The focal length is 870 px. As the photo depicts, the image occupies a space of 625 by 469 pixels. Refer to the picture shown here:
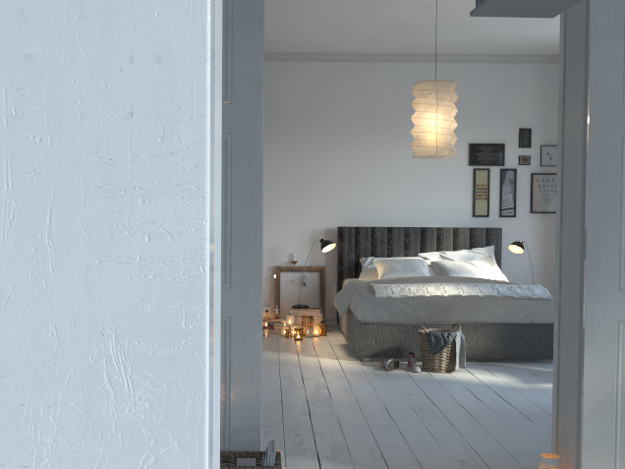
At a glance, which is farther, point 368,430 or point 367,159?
point 367,159

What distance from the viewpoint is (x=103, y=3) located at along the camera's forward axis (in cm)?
38

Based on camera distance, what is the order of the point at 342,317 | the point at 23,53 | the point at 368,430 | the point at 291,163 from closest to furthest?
the point at 23,53 < the point at 368,430 < the point at 342,317 < the point at 291,163

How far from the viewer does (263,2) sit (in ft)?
11.1

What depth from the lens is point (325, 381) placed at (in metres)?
6.12

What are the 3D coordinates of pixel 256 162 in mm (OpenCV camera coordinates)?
(-217, -279, 3392)

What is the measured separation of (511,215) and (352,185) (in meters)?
1.68

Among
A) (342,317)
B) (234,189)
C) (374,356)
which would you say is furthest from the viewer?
(342,317)

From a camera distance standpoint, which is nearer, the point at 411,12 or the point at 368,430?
the point at 368,430

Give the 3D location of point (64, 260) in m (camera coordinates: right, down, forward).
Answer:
(-0.11, 0.01, 0.38)

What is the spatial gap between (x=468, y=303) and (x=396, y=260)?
61.4 inches

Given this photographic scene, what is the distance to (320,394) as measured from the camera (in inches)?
223

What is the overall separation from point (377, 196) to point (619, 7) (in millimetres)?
5716

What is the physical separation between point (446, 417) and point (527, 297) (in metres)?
2.20

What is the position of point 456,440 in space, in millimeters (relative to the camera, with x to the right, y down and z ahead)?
(748, 1075, 4566)

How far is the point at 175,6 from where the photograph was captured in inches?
15.1

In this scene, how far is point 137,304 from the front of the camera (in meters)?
0.38

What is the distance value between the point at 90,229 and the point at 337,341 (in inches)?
305

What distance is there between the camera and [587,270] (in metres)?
3.48

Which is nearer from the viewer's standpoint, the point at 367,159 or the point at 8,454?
the point at 8,454

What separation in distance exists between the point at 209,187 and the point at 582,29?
11.3ft

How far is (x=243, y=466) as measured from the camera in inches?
123

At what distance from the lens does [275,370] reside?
6524 mm
